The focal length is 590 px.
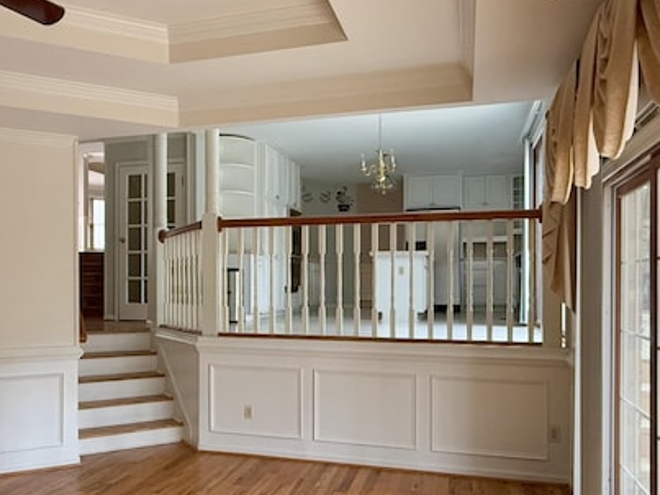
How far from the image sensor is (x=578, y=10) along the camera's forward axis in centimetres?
252

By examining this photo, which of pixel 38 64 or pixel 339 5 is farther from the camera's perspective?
pixel 38 64

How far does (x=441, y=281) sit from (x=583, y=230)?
251 inches

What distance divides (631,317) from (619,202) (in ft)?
1.87

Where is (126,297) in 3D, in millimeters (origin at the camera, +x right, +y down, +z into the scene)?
(-2554, 628, 7164)

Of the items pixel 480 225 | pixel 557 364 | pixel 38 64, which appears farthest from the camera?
pixel 480 225

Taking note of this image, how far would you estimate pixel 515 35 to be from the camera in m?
2.76

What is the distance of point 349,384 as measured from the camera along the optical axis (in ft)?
14.3

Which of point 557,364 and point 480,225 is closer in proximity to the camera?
point 557,364

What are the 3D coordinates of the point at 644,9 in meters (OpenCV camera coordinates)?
(0.81, -0.61, 1.64)

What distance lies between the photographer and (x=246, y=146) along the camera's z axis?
7.66 meters

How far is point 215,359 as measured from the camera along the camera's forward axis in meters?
4.61

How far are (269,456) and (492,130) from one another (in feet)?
15.8

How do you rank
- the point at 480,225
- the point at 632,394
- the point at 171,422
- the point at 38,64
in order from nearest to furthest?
the point at 632,394 → the point at 38,64 → the point at 171,422 → the point at 480,225

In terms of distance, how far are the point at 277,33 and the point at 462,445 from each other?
116 inches

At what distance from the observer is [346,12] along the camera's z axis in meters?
2.88

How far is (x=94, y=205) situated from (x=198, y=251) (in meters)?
8.88

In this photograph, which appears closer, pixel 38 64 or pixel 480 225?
pixel 38 64

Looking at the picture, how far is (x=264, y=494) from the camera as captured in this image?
3703 mm

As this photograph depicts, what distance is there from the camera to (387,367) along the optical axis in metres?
4.27

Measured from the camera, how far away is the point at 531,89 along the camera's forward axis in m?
3.55

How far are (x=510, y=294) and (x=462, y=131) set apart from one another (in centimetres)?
380

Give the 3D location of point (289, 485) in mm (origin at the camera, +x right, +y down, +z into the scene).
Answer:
(-279, 1606, 3867)
